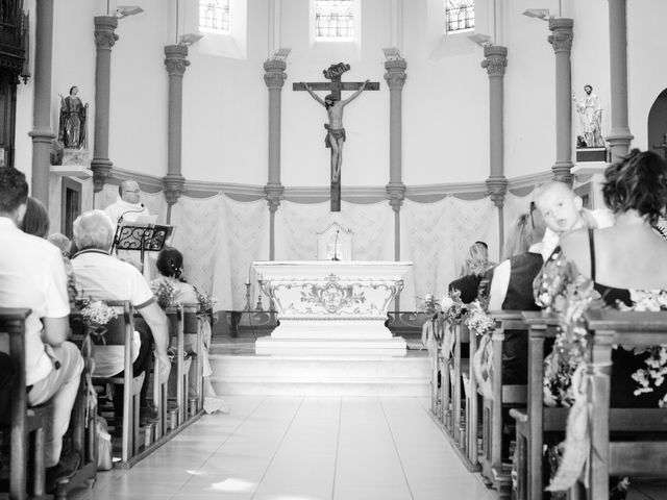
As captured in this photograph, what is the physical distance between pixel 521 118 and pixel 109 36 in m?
6.04

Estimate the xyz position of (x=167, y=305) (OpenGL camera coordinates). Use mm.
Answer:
(-1130, -379, -5703)

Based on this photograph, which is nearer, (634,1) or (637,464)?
(637,464)

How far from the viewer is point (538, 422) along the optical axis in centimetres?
293

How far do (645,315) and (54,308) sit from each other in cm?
212

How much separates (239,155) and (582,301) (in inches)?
448

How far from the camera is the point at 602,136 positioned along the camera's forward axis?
9.68 metres

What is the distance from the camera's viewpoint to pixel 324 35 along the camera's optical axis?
13969mm

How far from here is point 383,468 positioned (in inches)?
177

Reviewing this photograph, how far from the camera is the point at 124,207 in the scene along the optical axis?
8.42m

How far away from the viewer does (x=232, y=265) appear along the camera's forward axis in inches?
517

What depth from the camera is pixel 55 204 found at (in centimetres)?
974

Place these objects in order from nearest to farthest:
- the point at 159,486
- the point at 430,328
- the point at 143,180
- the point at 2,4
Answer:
the point at 159,486 → the point at 430,328 → the point at 2,4 → the point at 143,180

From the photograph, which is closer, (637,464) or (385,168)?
(637,464)

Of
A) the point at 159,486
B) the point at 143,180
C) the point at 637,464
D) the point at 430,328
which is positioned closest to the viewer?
the point at 637,464

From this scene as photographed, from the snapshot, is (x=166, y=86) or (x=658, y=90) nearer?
(x=658, y=90)

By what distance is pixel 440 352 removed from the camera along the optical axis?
664cm

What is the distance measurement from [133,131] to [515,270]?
9316 millimetres

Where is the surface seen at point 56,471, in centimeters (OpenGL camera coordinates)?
(-114, -91, -346)

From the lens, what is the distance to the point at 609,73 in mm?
9758

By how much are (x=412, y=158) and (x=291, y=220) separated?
7.16 ft

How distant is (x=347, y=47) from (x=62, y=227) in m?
6.01

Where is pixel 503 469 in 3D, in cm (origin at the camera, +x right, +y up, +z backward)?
(77, -99, -378)
